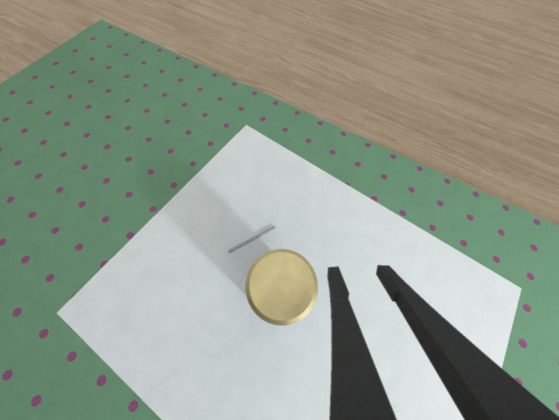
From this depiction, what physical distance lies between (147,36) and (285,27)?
1.11m

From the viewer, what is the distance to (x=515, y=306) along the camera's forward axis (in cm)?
31.7

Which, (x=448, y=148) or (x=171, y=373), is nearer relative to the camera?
(x=171, y=373)

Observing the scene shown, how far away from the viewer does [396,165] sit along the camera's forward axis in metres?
0.40

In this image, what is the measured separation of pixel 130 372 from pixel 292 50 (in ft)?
6.95

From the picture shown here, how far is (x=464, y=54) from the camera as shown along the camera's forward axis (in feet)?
6.04

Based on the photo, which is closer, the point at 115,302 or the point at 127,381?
the point at 127,381

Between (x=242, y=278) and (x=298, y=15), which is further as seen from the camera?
(x=298, y=15)

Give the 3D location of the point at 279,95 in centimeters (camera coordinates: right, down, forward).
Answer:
(0.3, -80.8, 158.7)

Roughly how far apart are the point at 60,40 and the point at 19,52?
0.28 meters

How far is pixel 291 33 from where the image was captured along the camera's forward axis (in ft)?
6.11

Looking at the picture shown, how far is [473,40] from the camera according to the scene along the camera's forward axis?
191.9 centimetres

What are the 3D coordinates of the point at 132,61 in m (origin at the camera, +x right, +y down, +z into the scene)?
(-0.316, -0.319, 0.483)

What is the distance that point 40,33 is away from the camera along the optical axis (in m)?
1.75

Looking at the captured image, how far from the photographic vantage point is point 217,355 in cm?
28.1

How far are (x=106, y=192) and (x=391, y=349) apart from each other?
0.48 meters

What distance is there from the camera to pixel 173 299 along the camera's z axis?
30.4 cm

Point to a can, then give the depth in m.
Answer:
(281, 287), 0.199 m
